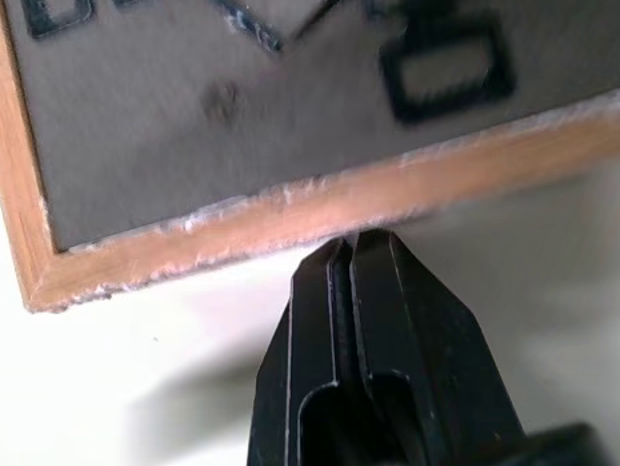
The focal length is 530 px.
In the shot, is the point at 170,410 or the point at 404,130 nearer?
the point at 404,130

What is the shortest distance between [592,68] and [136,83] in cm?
7.8

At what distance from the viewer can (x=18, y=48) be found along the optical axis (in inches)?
3.96

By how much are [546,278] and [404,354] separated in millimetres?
53

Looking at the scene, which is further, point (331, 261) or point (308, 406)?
point (331, 261)

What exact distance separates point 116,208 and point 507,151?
0.07 metres

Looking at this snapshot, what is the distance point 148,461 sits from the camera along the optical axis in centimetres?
12.0

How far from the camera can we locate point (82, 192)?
0.10 metres

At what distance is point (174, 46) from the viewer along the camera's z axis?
0.10 metres

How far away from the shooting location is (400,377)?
64 millimetres

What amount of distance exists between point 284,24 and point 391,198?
1.44 inches

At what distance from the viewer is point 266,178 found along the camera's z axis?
0.298 ft

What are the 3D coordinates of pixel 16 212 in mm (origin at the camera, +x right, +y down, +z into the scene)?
(-55, -4, 98)

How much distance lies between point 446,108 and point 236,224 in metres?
0.04

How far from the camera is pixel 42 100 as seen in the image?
0.10 m

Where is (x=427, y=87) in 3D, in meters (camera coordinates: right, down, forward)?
(0.020, -0.024, 0.087)

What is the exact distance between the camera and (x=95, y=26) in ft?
0.32

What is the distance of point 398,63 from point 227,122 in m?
0.03

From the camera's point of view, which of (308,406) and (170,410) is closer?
(308,406)

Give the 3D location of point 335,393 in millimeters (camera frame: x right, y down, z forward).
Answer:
(3, 20, 66)

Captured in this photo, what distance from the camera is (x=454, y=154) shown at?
84mm
